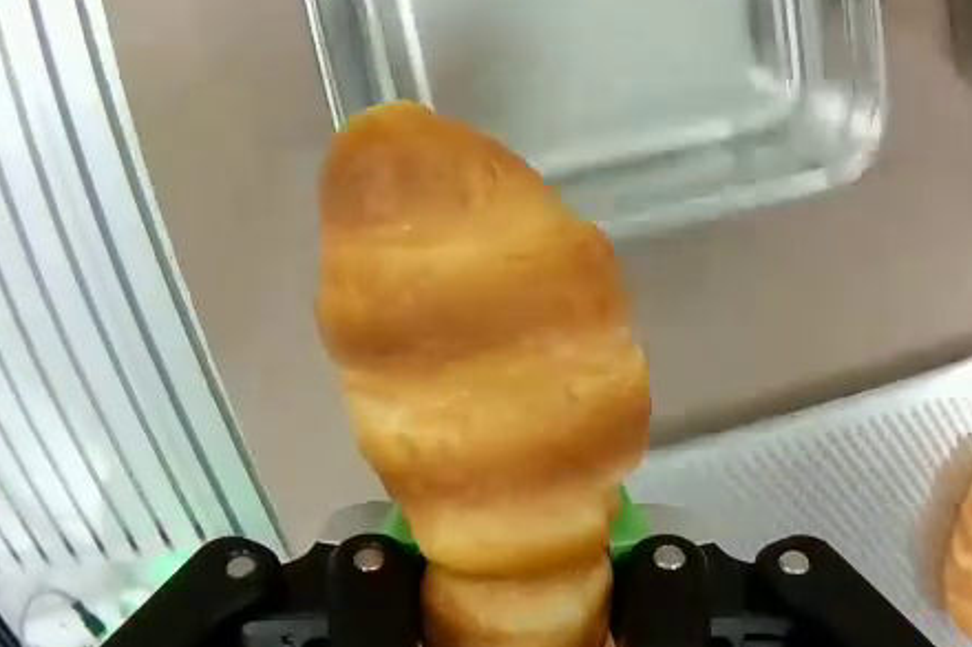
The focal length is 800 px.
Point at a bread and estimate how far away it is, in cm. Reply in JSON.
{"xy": [471, 303], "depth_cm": 10.0}
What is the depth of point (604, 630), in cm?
10.7
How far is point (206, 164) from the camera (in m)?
0.30
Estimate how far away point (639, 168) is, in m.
0.29
